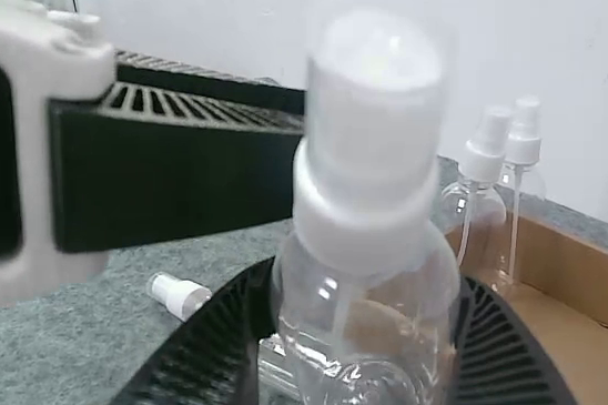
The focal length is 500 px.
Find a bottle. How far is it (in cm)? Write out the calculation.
Location: (472, 204)
Opposite edges: (441, 198), (502, 199)
Size in the image = sqrt((502 - 441)^2 + (199 - 198)^2) = 61 px
True size ≈ 3.7 cm
Depth = focal length * true size / size in the image = 500 * 3.7 / 61 = 30.3 cm
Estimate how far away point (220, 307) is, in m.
0.105
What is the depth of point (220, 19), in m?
0.823
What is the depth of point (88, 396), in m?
0.263
